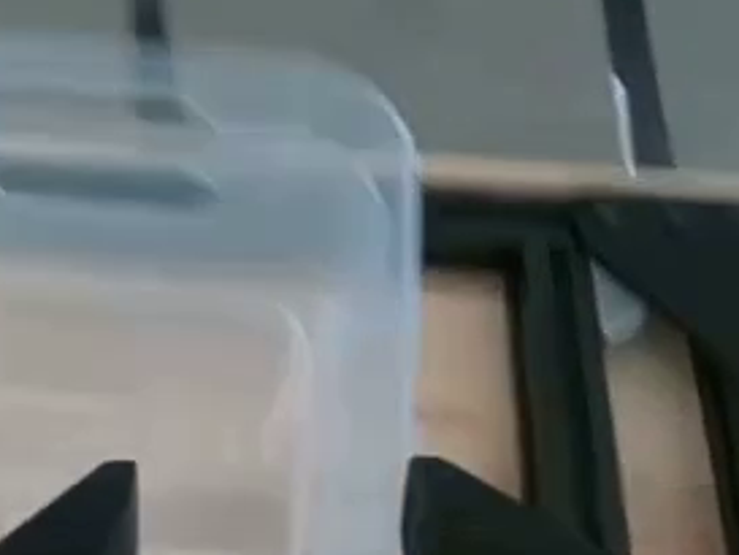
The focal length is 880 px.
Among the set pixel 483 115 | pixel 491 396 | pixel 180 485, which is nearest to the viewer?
pixel 180 485

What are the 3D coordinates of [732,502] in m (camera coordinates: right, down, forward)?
(0.097, 0.062, 0.262)

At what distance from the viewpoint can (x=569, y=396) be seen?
261 mm

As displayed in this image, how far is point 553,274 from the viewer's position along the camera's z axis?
0.28m

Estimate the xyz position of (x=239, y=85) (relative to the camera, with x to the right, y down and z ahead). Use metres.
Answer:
(-0.032, -0.047, 0.220)

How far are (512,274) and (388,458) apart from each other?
7.1cm

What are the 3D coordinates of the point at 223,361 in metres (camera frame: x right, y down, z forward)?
(-0.043, 0.025, 0.257)

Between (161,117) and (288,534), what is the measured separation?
0.11m

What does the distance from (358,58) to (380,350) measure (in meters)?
1.30

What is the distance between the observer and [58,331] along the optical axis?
254 millimetres

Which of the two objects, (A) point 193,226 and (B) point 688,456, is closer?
(A) point 193,226

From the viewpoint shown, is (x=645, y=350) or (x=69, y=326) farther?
(x=645, y=350)

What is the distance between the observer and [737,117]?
1.57 meters

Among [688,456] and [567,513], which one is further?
[688,456]

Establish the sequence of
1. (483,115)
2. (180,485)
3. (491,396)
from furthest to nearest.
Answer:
(483,115) > (491,396) > (180,485)

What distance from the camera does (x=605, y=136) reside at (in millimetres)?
1499

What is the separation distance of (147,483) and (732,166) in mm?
1424

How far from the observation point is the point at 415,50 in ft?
5.05

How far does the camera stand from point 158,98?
8.36 inches

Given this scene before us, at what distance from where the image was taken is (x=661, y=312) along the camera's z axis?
0.27 m

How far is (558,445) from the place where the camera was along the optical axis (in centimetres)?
25.3

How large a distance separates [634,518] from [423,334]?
0.252 ft

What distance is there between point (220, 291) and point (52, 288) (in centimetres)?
5.2
